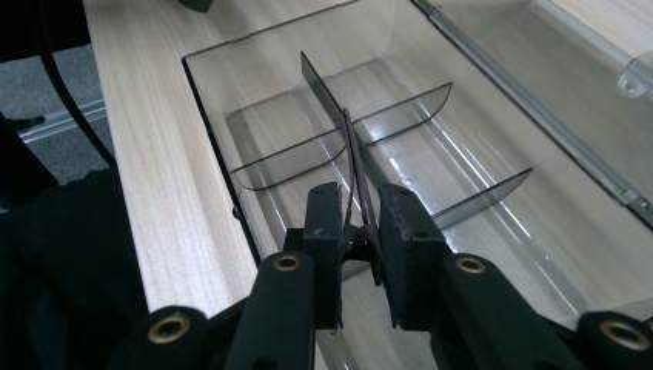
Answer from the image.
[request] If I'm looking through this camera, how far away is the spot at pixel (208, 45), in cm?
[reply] 24cm
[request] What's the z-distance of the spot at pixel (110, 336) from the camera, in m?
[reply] 0.22m
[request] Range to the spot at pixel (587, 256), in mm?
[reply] 151mm
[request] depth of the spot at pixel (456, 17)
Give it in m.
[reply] 0.24m
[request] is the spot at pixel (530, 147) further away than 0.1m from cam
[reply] Yep
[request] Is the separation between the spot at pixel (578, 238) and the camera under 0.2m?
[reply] Yep
